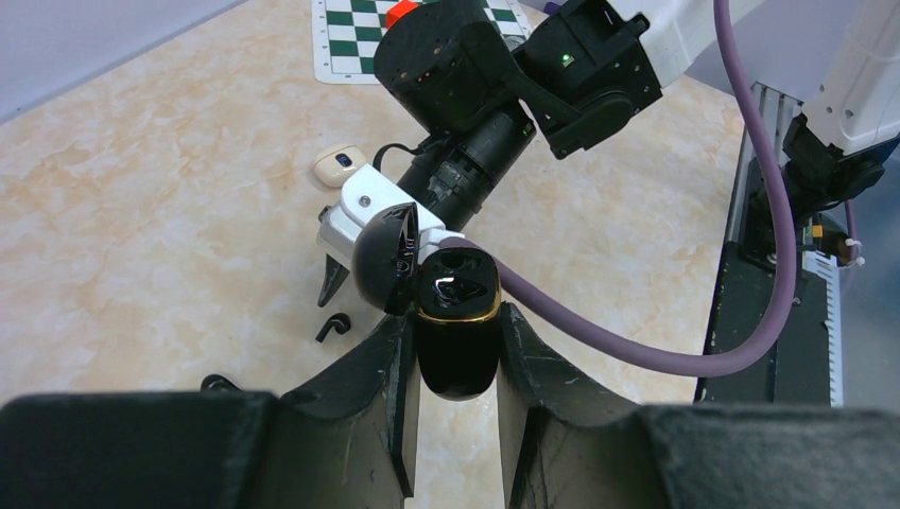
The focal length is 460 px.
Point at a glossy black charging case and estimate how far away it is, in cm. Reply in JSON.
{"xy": [456, 355], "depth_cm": 11.3}
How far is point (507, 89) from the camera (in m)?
0.268
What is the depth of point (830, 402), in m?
0.424
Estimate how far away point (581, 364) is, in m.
0.409
